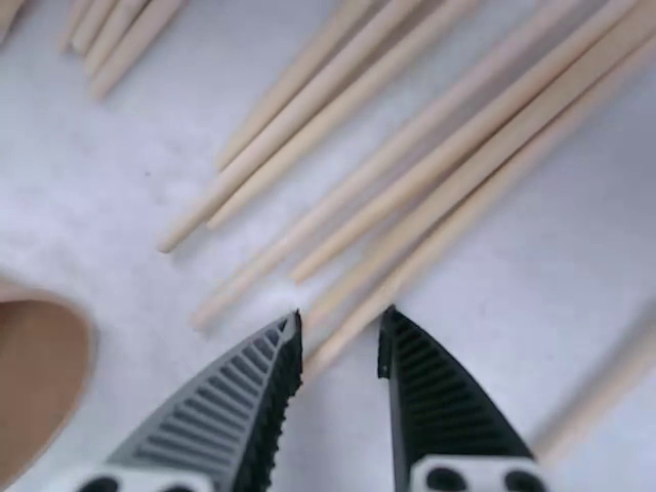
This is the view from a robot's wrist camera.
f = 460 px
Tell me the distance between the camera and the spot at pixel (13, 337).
17.6 centimeters.
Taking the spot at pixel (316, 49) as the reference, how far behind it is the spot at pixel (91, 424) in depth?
5.5 centimeters.
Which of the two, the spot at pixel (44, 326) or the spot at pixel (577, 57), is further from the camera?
The spot at pixel (44, 326).
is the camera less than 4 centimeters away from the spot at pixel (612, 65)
No.
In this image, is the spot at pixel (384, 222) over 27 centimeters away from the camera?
No.
